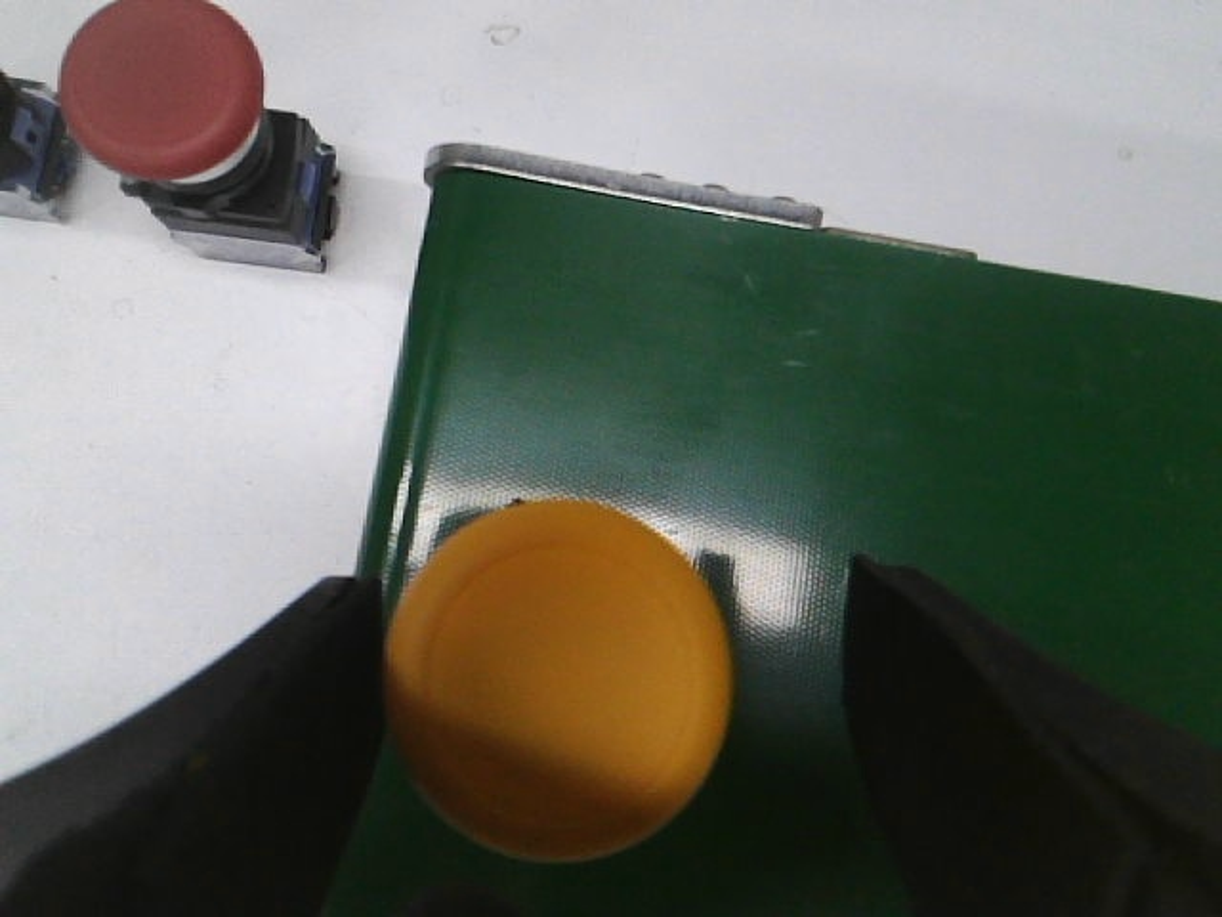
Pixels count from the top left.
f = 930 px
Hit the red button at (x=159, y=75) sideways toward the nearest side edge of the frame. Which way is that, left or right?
left
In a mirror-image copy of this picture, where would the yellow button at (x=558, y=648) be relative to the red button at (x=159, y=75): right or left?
left
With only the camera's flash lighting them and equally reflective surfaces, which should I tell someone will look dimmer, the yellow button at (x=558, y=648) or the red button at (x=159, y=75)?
the red button
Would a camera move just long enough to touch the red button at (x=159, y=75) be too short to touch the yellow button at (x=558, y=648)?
no
